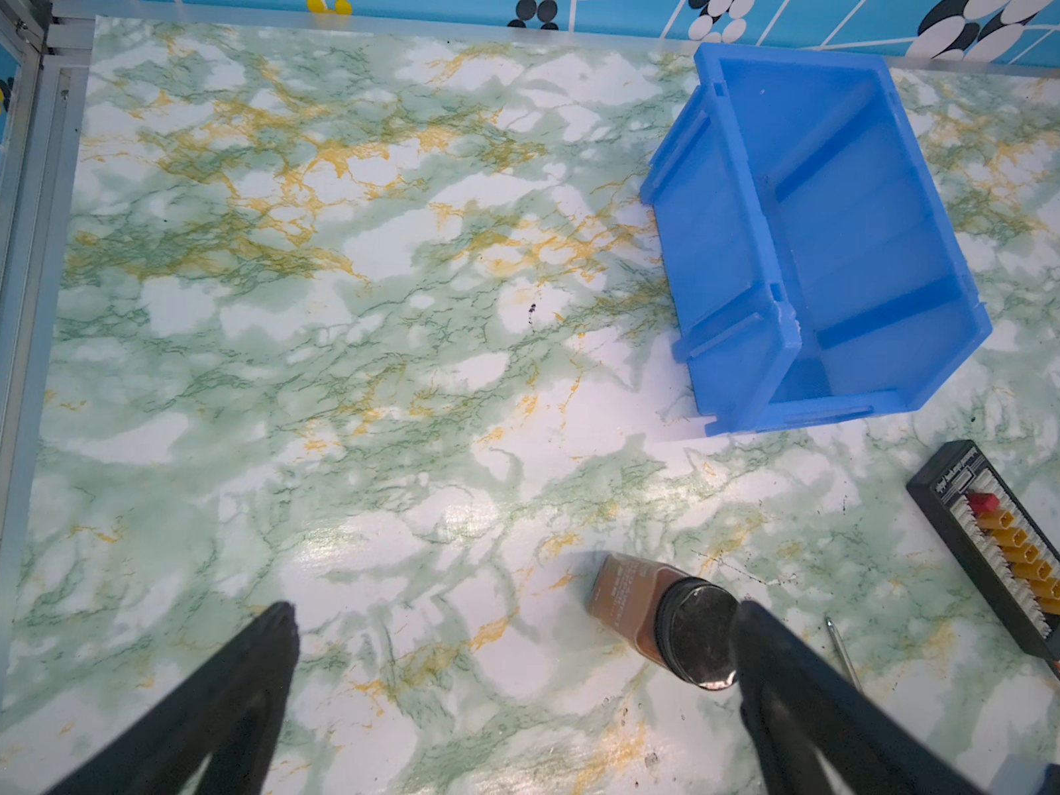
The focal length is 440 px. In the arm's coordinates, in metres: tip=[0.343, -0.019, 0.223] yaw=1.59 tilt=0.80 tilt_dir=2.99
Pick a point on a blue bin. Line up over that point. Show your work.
Blue bin: pixel (822, 285)
Where the gripper would land: (448, 562)
Error right in the image ~ 0.312 m
Error up in the image ~ 0.202 m
Image right, in the arm's axes = (cos(yaw), sin(yaw)) = (cos(1.59), sin(1.59)) = (-0.019, 1.000)
Image up, in the arm's axes = (-sin(yaw), cos(yaw)) = (-1.000, -0.019)
Move = error right * image right + error up * image up = 0.312 * (-0.019, 1.000) + 0.202 * (-1.000, -0.019) = (-0.208, 0.308) m
New position = tip + move = (0.343, -0.019) + (-0.208, 0.308) = (0.135, 0.289) m
Length of the move = sqrt((-0.208)**2 + 0.308**2) = 0.372 m
Lined up before the move (within 0.02 m)? 0.372 >= 0.02, so no
